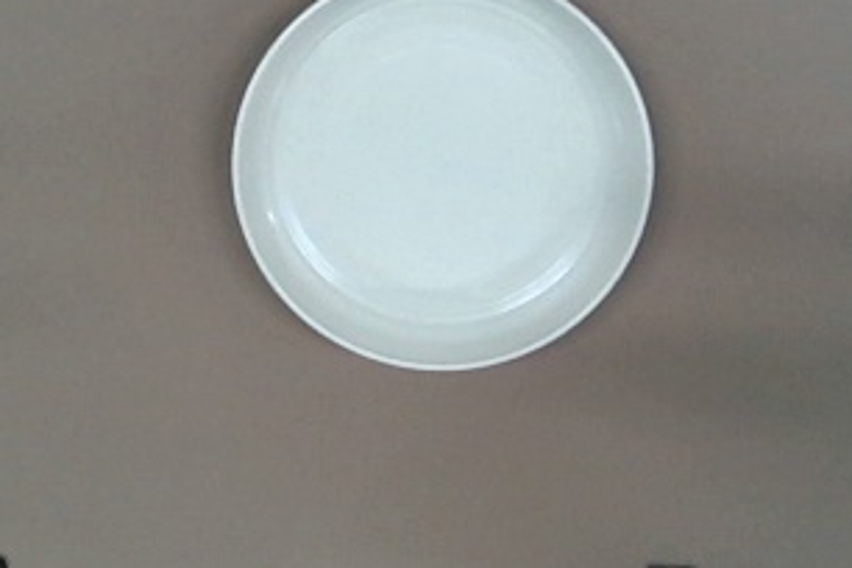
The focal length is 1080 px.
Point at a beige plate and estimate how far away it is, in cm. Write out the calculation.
Pixel: (446, 165)
Endpoints: (232, 165), (655, 165)
Size in the image = 655 - 232 = 423 px
Physical size ~ 20.0 cm
Depth = focal length * physical size / size in the image = 1080 * 20.0 / 423 = 51.1 cm
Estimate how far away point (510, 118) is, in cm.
52.0
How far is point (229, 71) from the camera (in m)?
0.523
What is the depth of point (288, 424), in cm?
57.1
